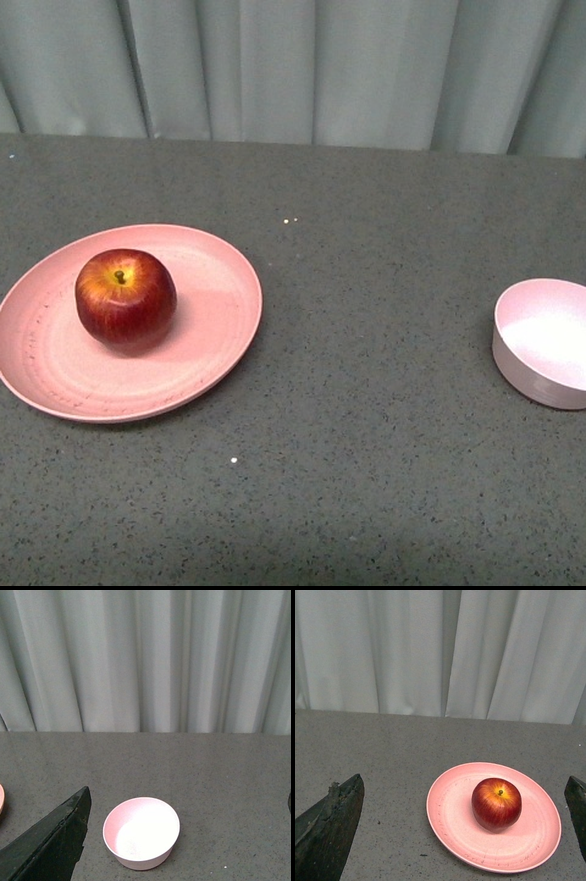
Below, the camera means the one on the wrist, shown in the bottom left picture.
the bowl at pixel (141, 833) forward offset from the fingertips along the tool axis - 21 centimeters
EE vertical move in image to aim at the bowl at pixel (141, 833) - down
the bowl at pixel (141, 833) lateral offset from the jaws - left 5 centimeters
